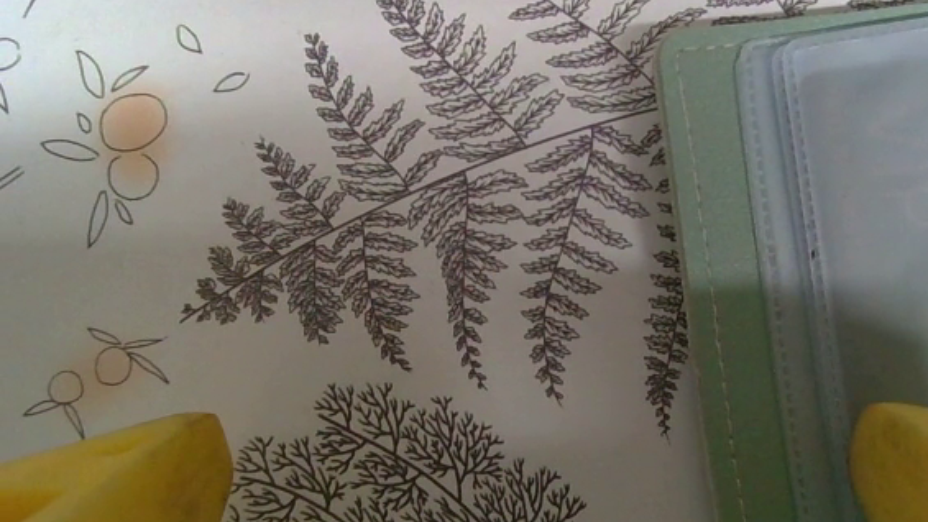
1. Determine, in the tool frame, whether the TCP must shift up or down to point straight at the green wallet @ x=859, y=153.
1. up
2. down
1
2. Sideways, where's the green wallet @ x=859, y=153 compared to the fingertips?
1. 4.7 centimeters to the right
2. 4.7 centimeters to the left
1
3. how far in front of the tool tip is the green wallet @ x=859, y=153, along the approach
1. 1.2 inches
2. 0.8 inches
2
